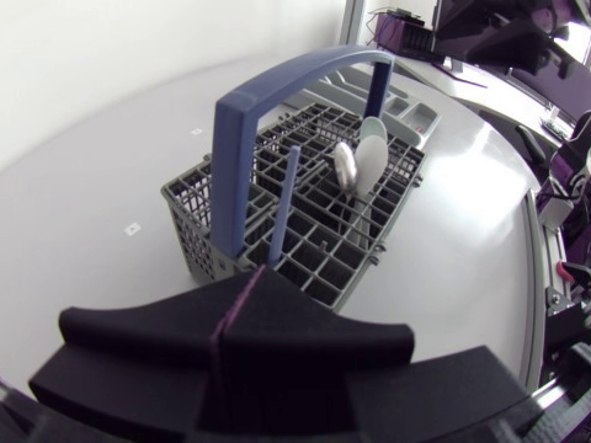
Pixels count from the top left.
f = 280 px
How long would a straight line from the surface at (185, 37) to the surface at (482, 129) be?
About 89.9 centimetres, straight-line.
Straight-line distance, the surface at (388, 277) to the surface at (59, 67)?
Somewhere around 68.6 centimetres.
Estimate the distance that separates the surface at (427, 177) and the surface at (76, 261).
About 54.3 centimetres apart.
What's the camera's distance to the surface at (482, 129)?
I'd say 68.6 centimetres.
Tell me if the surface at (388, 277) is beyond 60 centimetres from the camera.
No
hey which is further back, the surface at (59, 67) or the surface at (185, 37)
The surface at (185, 37), it's more distant.
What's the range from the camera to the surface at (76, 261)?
It's about 25.2 centimetres away.
